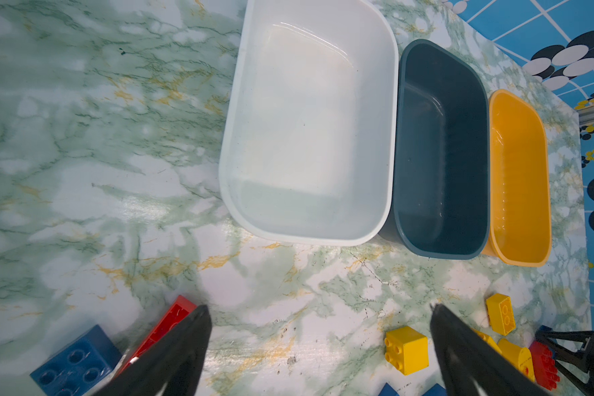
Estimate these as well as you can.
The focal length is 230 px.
Input: What horizontal direction, left or right, takes the white tub seen at [306, 167] to the small blue brick seen at [69, 374] in this picture?
Output: Left.
Input: In the wrist camera image, which vertical direction is the small blue brick seen at [69, 374] from the white tub seen at [306, 167]? Reply with down or up.
Output: Down.
Input: do the fingertips undershoot the small blue brick seen at [69, 374] when the gripper goes 10 millimetres forward?
Output: Yes.
Input: hey, quick one: if someone slid the small blue brick seen at [69, 374] over to the white tub seen at [306, 167], would it be getting closer to the camera or farther from it?
Output: Farther.
